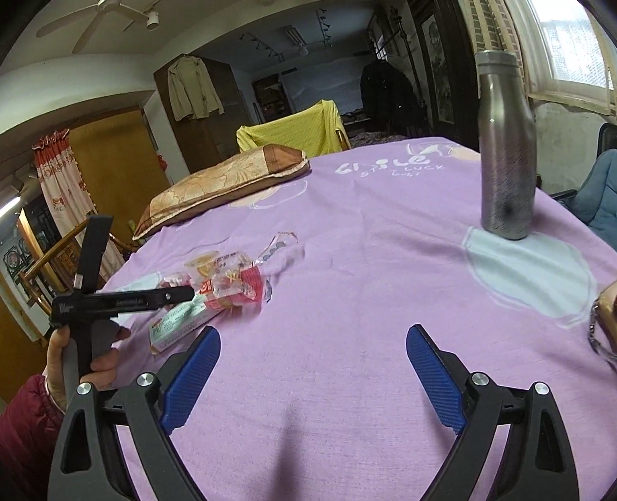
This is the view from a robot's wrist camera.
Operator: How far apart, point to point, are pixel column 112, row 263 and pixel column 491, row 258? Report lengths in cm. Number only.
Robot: 223.9
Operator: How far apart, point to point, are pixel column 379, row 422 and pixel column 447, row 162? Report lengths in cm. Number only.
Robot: 53.0
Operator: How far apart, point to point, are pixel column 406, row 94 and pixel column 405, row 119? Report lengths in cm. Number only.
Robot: 26.7
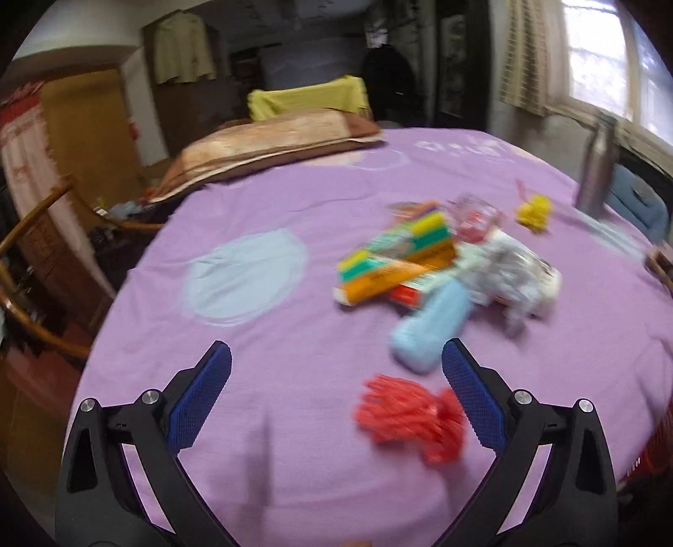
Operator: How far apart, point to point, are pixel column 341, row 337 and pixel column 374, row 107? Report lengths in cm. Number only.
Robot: 263.0
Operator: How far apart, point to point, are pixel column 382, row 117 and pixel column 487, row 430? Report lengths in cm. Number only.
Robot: 291.6
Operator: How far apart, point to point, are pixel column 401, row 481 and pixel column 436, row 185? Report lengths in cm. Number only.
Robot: 42.9
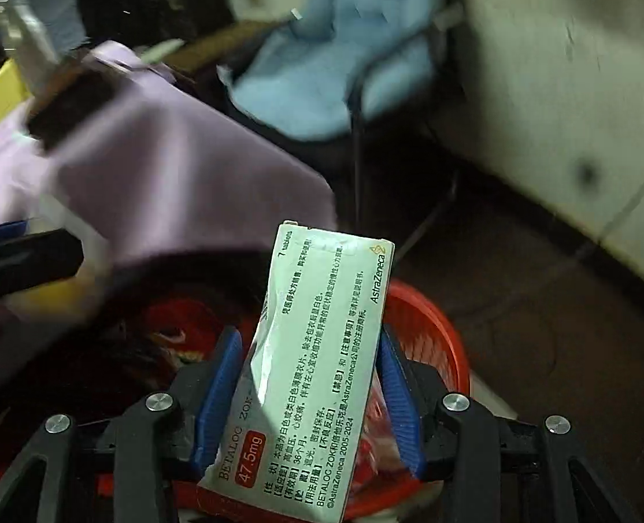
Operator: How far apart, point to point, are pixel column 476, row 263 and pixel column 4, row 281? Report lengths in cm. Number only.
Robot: 103.8
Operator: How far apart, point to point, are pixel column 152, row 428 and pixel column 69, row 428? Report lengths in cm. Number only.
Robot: 2.1
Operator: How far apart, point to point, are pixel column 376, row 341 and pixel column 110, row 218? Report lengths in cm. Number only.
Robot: 20.6
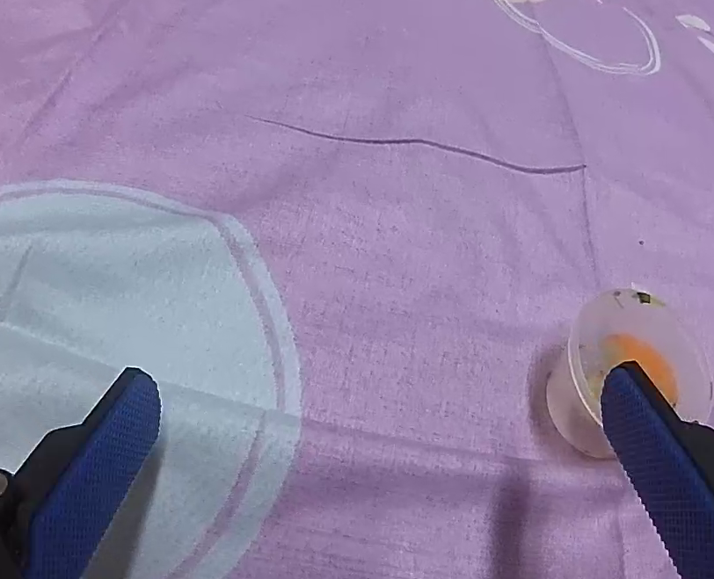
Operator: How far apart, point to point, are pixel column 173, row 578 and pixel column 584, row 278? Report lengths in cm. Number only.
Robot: 18.0
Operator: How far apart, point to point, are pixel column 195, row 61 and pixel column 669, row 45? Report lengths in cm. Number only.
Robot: 38.0
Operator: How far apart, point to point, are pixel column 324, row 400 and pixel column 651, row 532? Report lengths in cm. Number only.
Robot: 11.7
